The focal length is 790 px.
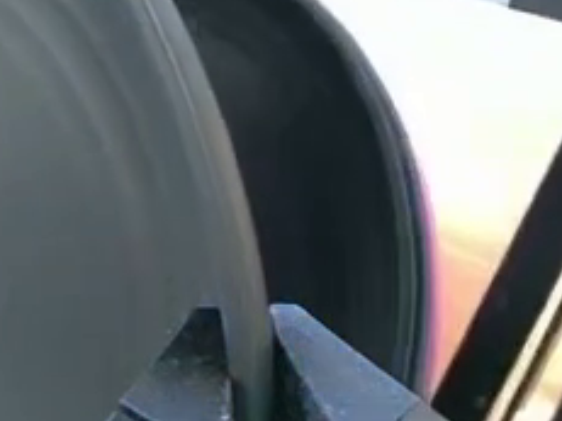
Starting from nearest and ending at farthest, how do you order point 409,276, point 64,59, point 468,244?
1. point 64,59
2. point 409,276
3. point 468,244

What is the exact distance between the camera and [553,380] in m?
0.323

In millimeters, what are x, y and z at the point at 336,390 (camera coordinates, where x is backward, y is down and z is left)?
(-80, 18, -5)

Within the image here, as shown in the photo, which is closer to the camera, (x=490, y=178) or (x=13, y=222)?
(x=13, y=222)

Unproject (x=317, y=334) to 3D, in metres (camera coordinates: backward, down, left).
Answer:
(-0.096, 0.015, -0.004)

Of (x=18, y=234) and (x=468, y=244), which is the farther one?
(x=468, y=244)

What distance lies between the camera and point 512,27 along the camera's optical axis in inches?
14.04

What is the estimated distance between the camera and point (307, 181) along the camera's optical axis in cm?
16.6

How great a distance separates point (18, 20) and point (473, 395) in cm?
11.0

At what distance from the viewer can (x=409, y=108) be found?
36.8 cm

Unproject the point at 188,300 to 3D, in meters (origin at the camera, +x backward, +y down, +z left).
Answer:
(-0.109, 0.013, 0.013)

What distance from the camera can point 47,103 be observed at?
0.398 feet

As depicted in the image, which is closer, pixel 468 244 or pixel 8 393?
pixel 8 393

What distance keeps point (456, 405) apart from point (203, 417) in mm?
100

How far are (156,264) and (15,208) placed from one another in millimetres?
32

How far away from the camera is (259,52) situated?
169mm

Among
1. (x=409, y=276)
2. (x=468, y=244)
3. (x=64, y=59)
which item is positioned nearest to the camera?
(x=64, y=59)

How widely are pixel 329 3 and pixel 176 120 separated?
12.84 inches

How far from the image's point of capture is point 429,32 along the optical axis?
371 mm

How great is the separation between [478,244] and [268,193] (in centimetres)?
19.1

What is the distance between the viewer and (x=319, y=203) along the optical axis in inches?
6.45

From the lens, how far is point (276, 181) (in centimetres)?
17.2

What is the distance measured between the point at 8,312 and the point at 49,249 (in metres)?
0.016
